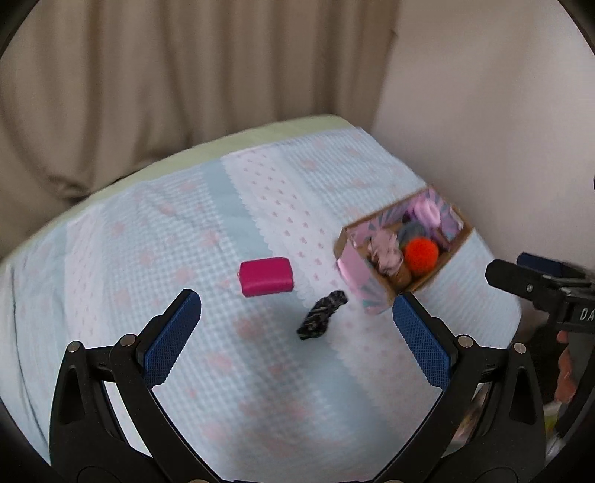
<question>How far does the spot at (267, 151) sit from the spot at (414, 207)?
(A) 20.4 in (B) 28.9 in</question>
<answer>A</answer>
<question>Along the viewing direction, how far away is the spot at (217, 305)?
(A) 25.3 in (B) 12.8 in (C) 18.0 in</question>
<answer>C</answer>
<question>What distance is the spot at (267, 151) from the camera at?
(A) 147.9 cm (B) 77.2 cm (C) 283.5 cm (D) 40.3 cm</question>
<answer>B</answer>
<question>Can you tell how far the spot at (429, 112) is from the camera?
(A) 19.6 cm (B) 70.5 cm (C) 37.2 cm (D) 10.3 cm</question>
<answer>B</answer>
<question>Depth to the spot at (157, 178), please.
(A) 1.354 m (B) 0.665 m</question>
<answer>B</answer>
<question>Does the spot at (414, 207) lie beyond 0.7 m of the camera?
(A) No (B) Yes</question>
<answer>A</answer>
